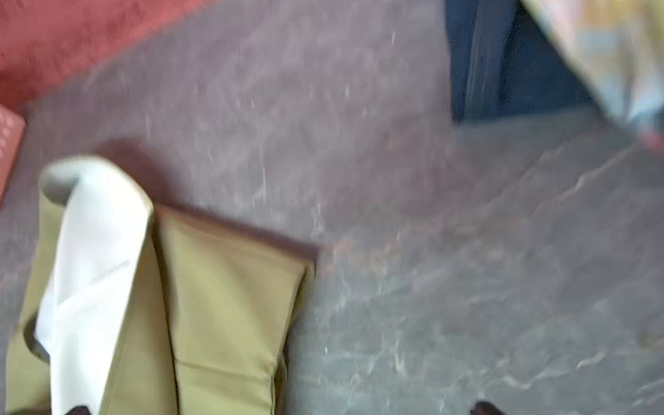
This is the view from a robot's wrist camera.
[request] So how far is the surface at [637, 306] from the surface at [223, 270]? I need it in cm. Format: JSON
[reply] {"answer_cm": 24.2}
[request] I need the actual distance from the surface at [344, 62] to the surface at [385, 86], not the on-screen one. I need it in cm. Format: JSON
[reply] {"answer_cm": 4.6}
[request] How much farther off is the surface at [10, 143] than the surface at [309, 411]? I need it in cm. Format: JSON
[reply] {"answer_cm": 22.5}
